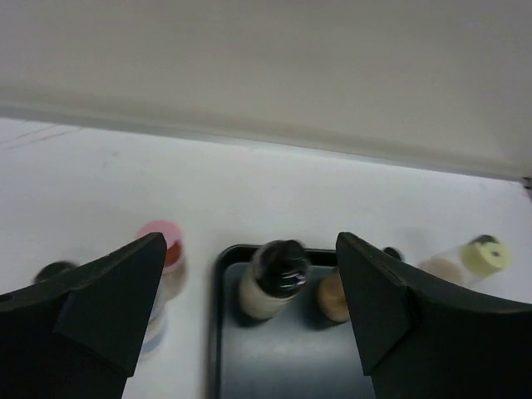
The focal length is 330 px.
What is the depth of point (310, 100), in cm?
50.4
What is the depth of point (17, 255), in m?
0.380
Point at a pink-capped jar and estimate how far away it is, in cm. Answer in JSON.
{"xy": [171, 229], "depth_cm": 32.6}
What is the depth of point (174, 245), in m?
0.318
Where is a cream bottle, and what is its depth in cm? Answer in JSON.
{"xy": [270, 287], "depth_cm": 32.1}
